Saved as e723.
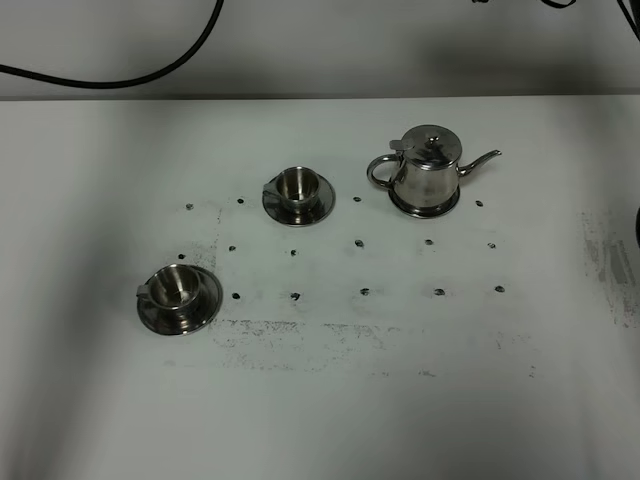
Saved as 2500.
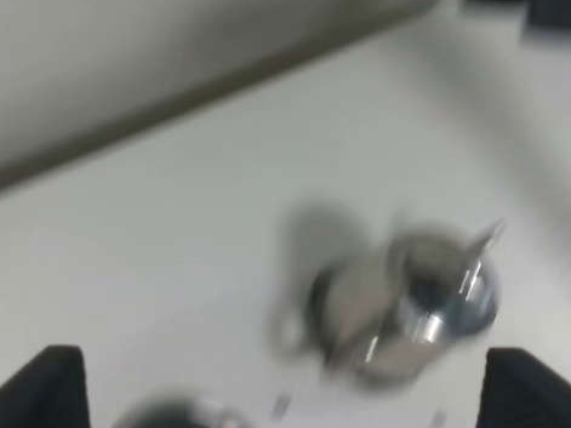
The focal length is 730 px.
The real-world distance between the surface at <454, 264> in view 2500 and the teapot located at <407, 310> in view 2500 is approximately 4.8 centimeters.
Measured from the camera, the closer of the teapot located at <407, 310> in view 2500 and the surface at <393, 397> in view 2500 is the teapot located at <407, 310> in view 2500.
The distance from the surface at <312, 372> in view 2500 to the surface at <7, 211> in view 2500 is 20.8 centimeters.
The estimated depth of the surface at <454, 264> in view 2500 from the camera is 43.9 centimeters.
